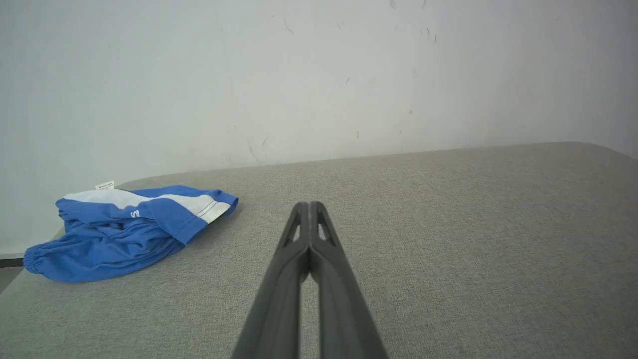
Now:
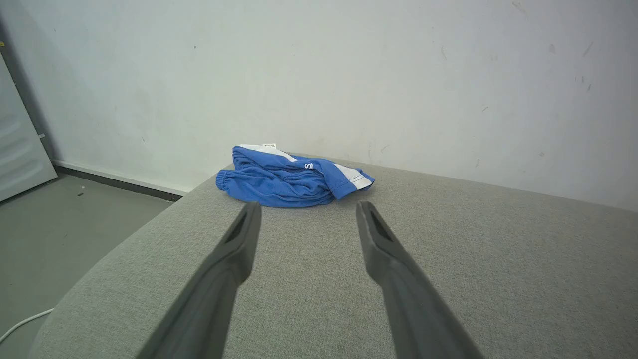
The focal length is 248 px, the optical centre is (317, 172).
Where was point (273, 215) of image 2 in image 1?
[107, 291]
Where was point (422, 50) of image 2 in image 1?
[268, 28]
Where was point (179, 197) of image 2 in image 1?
hidden
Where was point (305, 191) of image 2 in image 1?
[136, 251]
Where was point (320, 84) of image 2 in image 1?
[166, 86]
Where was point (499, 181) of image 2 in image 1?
[382, 146]
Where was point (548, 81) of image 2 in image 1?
[398, 41]
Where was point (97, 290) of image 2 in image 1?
out of view
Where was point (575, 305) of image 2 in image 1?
[442, 291]
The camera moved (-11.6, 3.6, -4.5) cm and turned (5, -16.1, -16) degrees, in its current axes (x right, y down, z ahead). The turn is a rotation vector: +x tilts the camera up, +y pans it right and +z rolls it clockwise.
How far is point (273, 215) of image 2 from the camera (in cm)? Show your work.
Match in image 1: (107, 291)
Lens distortion: too large to triangulate
Estimated depth ≈ 34.8 cm
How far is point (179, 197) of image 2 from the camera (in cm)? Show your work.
Match in image 1: hidden, so can't triangulate
Estimated depth ≈ 104.3 cm
